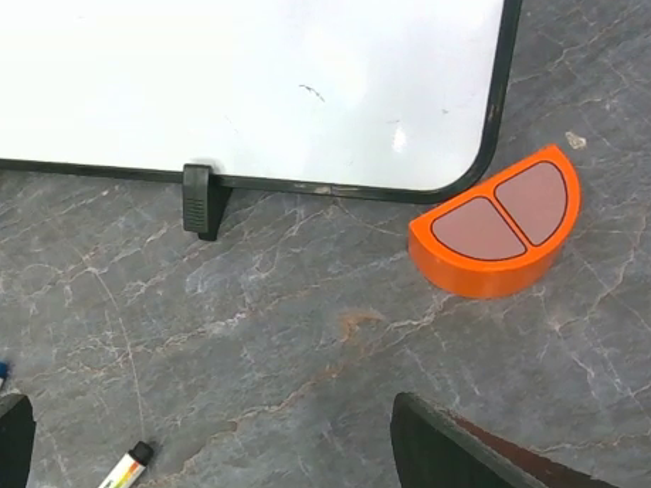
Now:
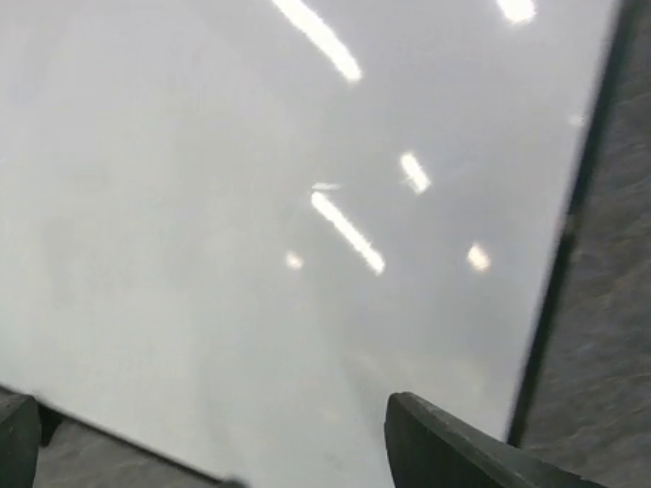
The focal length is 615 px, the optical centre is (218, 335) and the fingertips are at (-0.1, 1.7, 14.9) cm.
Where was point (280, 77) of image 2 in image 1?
out of view
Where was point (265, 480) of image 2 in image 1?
[237, 158]
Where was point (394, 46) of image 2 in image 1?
out of view
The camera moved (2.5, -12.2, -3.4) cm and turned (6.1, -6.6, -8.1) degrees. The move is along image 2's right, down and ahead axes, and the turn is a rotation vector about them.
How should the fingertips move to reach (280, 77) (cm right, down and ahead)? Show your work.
Same point in image 1: out of view, so can't triangulate
Depth by eye ≈ 23.7 cm
Right of the camera = (x - centre x) · depth / focal length = (280 - 218) · 23.7 / 615 = 2.4 cm
Down from the camera = (y - centre y) · depth / focal length = (77 - 335) · 23.7 / 615 = -9.9 cm
Offset = (right, down, depth) - fingertips = (2.4, -9.9, 23.7) - (-0.1, 1.7, 14.9) = (2.5, -11.6, 8.8) cm
Between the fingers? no
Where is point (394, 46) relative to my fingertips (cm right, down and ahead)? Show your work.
Same point in image 1: out of view, so can't triangulate
Depth by eye ≈ 21.2 cm
Right of the camera = (x - centre x) · depth / focal length = (394 - 218) · 21.2 / 615 = 6.1 cm
Down from the camera = (y - centre y) · depth / focal length = (46 - 335) · 21.2 / 615 = -10.0 cm
Offset = (right, down, depth) - fingertips = (6.1, -10.0, 21.2) - (-0.1, 1.7, 14.9) = (6.2, -11.7, 6.3) cm
Between the fingers? no
